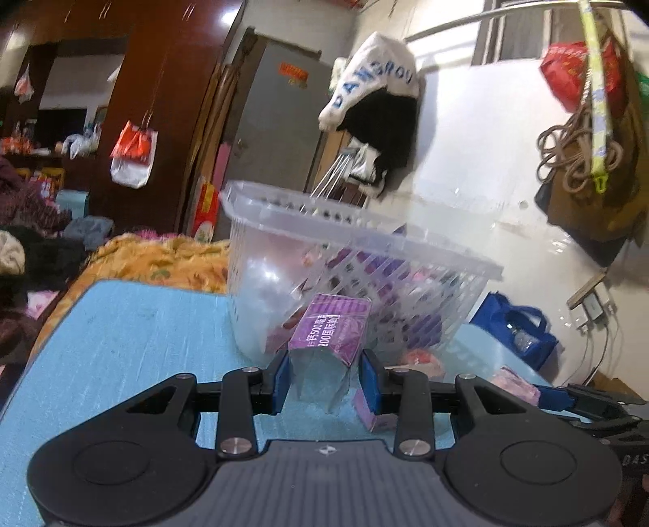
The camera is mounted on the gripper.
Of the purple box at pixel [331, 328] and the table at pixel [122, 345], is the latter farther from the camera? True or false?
True.

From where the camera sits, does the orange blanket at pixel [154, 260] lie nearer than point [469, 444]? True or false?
False.

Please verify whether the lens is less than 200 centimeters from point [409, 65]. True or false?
True.

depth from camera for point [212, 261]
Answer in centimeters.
The camera is 98.7 centimeters from point [212, 261].

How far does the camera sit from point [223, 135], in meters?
The camera is 2.281 meters from point [223, 135].

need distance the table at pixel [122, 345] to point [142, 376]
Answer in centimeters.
Roughly 4.2 centimeters.

